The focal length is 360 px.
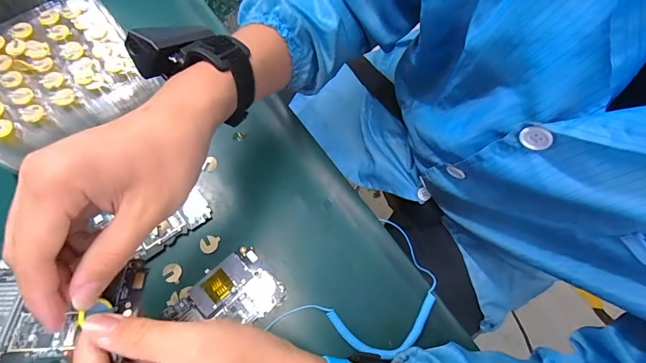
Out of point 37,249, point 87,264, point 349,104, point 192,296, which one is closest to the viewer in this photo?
point 37,249

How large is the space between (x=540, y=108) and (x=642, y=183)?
0.070 m

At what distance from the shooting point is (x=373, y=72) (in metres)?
0.582

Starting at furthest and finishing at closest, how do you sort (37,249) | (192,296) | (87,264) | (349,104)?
(349,104)
(192,296)
(87,264)
(37,249)

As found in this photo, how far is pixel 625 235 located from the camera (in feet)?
0.760

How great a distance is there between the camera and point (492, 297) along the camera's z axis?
0.485 m

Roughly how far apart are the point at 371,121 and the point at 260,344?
42.3 centimetres

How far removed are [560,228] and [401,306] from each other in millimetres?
163

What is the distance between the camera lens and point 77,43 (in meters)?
0.383

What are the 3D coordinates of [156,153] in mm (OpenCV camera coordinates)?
(-99, -17, 215)

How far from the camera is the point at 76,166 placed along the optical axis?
0.617ft

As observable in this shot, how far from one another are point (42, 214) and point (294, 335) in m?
0.243

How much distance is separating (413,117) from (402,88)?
0.050m

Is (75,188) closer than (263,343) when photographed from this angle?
Yes

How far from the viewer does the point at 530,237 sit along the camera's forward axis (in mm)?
330

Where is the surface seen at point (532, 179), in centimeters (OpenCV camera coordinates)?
(15.1, -0.2, 26.1)

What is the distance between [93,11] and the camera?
15.96 inches

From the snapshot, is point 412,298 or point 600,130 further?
point 412,298

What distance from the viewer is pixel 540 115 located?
0.782ft

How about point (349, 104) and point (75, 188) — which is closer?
point (75, 188)

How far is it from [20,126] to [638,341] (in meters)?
0.565

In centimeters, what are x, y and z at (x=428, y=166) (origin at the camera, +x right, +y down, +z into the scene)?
(12.2, -1.7, 42.0)

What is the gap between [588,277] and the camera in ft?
0.910
